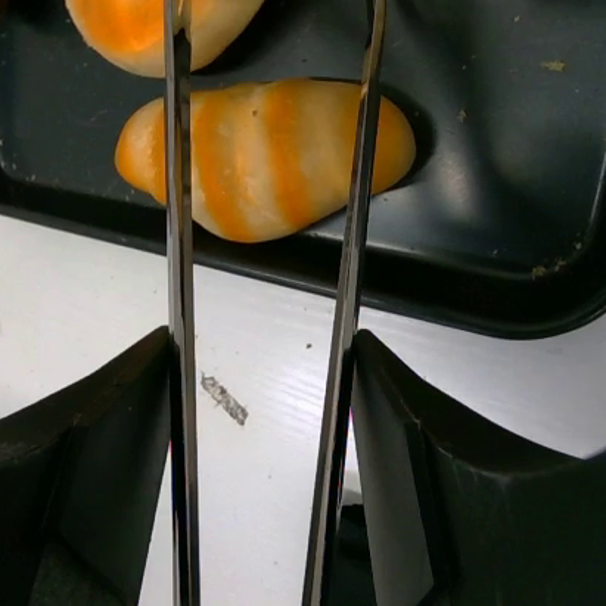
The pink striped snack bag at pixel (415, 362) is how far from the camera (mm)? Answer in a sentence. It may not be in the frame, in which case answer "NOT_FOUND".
NOT_FOUND

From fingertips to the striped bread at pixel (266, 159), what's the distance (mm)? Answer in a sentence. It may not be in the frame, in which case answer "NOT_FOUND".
Distance from the claw tips to the striped bread at pixel (266, 159) is estimated at 77mm.

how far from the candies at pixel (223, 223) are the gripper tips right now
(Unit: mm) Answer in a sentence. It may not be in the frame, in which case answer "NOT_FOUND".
NOT_FOUND

